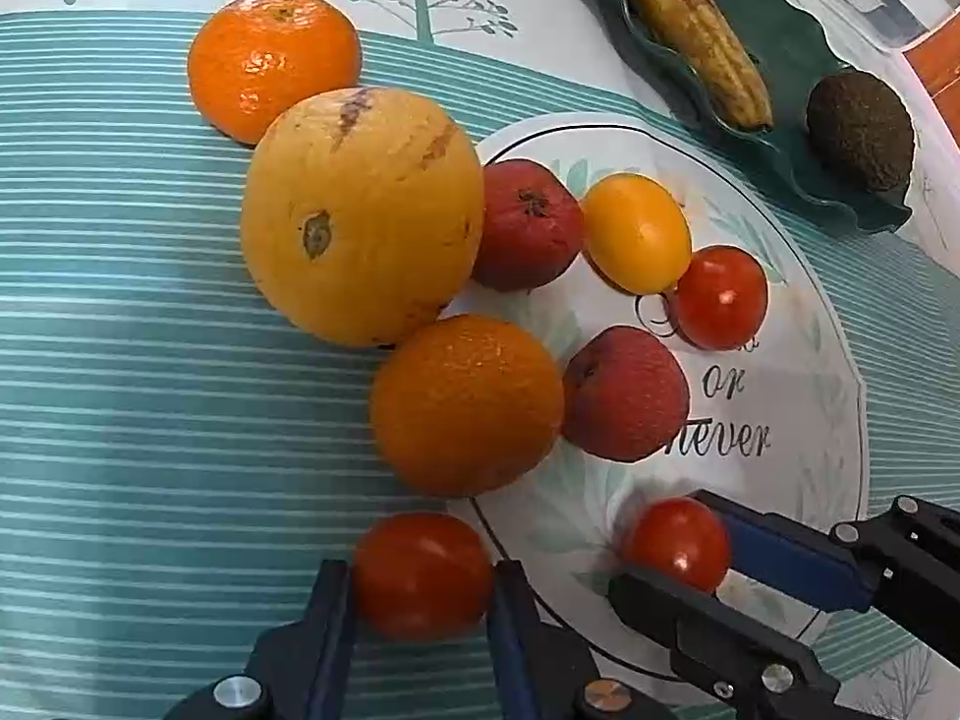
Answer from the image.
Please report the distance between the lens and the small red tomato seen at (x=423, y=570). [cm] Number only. 10.9
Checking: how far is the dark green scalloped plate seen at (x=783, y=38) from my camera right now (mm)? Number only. 268
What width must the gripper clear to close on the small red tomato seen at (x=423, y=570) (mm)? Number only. 27
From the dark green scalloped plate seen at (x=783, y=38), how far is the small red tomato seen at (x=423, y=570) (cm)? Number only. 39.2
